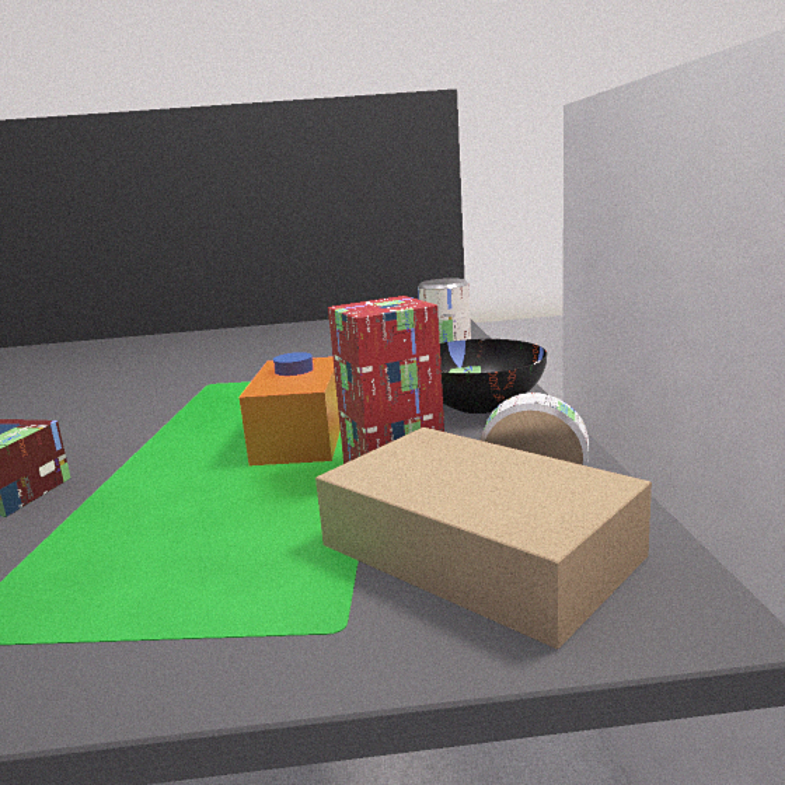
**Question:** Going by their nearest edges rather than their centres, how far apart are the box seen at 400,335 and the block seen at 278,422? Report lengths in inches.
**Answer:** about 0.8 inches

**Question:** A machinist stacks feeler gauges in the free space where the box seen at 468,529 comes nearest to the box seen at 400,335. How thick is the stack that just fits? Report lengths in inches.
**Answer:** about 0.8 inches

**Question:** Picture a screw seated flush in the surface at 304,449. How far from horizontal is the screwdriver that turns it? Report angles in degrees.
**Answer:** about 0 degrees

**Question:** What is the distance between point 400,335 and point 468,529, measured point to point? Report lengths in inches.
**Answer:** about 8.3 inches

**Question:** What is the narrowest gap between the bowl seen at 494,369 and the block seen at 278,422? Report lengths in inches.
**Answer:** about 3.1 inches

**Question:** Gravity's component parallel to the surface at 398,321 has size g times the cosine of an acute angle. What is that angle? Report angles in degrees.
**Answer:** about 0 degrees

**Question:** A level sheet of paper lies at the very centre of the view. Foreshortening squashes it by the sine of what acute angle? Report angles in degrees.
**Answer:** about 17 degrees

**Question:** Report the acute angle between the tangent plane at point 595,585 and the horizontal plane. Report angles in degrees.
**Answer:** about 90 degrees

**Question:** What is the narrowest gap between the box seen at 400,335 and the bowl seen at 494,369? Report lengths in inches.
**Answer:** about 2.7 inches

